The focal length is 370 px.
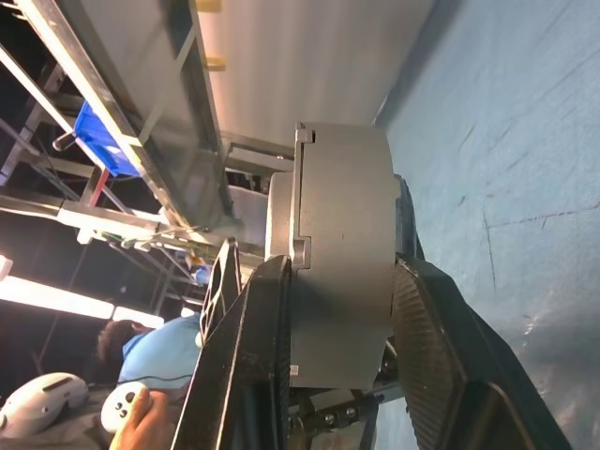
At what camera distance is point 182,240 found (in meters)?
0.919

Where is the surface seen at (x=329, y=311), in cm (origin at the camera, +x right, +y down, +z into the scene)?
(0.9, 2.2, 9.3)

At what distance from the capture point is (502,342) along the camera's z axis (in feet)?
0.217

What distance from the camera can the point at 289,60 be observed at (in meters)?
0.750

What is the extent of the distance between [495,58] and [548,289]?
0.218 meters

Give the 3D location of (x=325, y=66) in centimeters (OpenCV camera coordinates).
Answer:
(6.2, -32.0, 74.1)

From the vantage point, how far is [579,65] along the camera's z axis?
20.4 cm

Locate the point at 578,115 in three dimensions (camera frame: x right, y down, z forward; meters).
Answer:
(0.152, -0.059, 0.195)

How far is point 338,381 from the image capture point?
0.105 meters

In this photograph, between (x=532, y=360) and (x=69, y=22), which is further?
(x=69, y=22)

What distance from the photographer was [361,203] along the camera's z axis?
0.095m

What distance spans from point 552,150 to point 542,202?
31mm

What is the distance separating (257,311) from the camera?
71 mm

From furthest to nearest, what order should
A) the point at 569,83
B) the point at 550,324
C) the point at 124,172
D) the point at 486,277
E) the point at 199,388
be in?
the point at 124,172, the point at 486,277, the point at 569,83, the point at 550,324, the point at 199,388

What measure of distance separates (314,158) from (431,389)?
0.063m

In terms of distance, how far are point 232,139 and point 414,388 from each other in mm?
923

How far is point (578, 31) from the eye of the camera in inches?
8.35

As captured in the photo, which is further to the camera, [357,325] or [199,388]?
[357,325]

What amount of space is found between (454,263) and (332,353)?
227 millimetres

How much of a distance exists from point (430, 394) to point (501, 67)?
1.018 feet

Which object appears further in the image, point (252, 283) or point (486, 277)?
point (486, 277)

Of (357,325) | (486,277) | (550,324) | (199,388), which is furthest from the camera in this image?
(486,277)

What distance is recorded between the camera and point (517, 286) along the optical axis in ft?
0.690
